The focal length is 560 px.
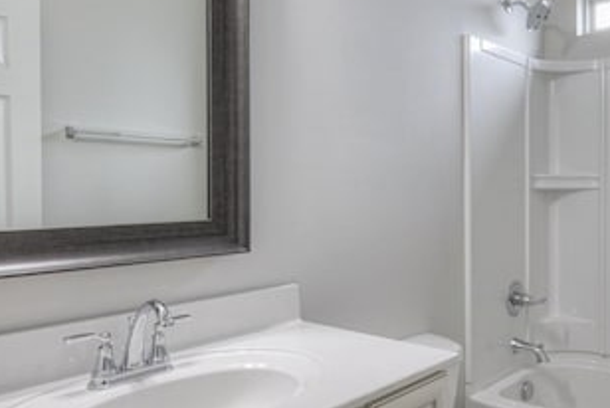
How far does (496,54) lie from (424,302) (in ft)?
3.62

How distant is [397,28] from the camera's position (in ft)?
6.12

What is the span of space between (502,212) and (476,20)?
823 millimetres

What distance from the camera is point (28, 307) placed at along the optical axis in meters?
1.19

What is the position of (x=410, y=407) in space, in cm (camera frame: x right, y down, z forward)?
(21, 40, 108)

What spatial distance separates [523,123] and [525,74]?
0.77 feet

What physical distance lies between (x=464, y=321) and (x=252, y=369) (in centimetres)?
117

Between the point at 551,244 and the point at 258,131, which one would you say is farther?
the point at 551,244

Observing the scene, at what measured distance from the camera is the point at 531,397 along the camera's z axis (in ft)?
7.58

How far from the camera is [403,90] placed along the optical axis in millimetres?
1883

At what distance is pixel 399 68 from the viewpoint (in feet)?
6.14

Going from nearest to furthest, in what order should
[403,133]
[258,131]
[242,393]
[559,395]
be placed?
[242,393]
[258,131]
[403,133]
[559,395]

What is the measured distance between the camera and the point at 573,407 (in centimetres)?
236

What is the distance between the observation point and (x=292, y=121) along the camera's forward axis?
159 cm

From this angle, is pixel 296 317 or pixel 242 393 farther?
pixel 296 317

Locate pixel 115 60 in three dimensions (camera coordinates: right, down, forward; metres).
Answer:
(-0.38, -0.31, 1.31)

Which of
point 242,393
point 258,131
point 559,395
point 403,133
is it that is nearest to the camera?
point 242,393

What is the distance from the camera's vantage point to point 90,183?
1.27 metres

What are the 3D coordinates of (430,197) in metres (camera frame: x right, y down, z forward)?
(0.47, -0.03, 1.99)

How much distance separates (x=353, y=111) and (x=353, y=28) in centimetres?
26

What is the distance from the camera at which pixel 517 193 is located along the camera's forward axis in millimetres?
2438

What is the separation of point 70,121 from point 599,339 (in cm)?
235
